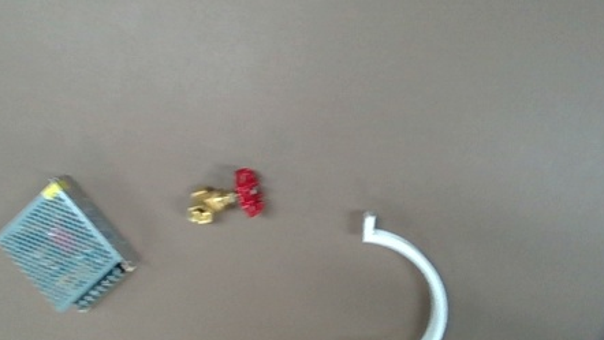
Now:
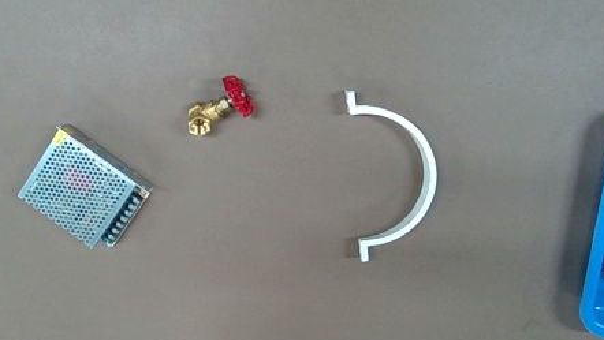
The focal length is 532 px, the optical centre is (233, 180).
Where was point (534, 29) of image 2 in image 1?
[588, 194]
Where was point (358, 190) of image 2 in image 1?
[357, 318]
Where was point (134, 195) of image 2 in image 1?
[117, 267]
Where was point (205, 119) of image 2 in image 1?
[208, 209]
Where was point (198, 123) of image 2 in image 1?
[200, 211]
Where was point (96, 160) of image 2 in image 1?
[84, 223]
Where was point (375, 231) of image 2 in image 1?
out of view
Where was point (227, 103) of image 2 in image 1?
[235, 197]
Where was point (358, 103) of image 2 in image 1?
[377, 227]
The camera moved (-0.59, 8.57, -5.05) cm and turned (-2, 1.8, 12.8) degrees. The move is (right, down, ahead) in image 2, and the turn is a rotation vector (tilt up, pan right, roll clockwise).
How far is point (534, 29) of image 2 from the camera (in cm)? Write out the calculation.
In image 1: (588, 194)
Lens distortion: small
Without the rotation = (588, 194) rotated by (2, -1.8, -12.8) degrees = (558, 100)
Shift in y = 100 - 29 = 71 px
Pixels from centre = 100 - 180 = -80 px
Depth = (focal length · move down - pixels from centre · move ahead) / shift = (532 · 8.57 - (-80) · (-5.05)) / 71 = (4559.24 - 404) / 71 = 4155.24 / 71 = 58.5 cm
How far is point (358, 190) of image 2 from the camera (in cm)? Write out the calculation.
In image 1: (357, 318)
Lens distortion: small
Without the rotation = (357, 318) rotated by (2, -1.8, -12.8) degrees = (364, 269)
Shift in y = 269 - 190 = 79 px
Pixels from centre = 269 - 180 = 89 px
Depth = (focal length · move down - pixels from centre · move ahead) / shift = (532 · 8.57 - 89 · (-5.05)) / 79 = (4559.24 - (-449.45)) / 79 = 5008.69 / 79 = 63.4 cm
